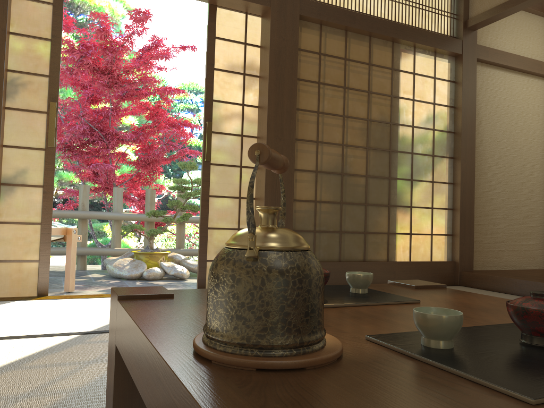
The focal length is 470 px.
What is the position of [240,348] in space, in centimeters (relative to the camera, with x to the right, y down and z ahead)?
(-4, 19, 61)

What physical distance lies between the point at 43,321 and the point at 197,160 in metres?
7.75

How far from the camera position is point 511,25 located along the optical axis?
496cm

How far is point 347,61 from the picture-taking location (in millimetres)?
4099

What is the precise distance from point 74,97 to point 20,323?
300 inches

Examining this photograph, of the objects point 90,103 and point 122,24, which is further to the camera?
point 122,24

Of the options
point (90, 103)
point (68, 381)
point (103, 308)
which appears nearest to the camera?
point (68, 381)

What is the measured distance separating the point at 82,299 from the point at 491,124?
13.6 feet

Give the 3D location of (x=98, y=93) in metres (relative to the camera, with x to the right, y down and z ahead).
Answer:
(-2.37, -1.50, 6.42)

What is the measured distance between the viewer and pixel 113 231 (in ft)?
19.1

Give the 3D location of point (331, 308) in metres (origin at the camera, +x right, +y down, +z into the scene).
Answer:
(0.13, 0.23, 1.05)

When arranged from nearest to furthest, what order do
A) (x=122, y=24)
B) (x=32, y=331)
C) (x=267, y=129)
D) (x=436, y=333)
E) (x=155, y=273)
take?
(x=436, y=333) → (x=32, y=331) → (x=267, y=129) → (x=155, y=273) → (x=122, y=24)

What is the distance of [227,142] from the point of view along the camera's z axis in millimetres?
3731

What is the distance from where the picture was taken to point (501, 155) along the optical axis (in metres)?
4.86

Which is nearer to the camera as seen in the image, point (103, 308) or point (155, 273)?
point (103, 308)

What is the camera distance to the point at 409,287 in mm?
1458

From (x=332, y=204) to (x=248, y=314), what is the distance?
3.43 meters

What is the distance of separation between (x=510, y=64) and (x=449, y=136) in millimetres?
1091

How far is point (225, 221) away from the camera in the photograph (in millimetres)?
3708

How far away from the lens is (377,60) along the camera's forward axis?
4.24 meters

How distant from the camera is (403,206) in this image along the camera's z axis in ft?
14.1

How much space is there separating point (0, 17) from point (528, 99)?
4911mm

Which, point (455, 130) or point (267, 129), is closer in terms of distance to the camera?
point (267, 129)
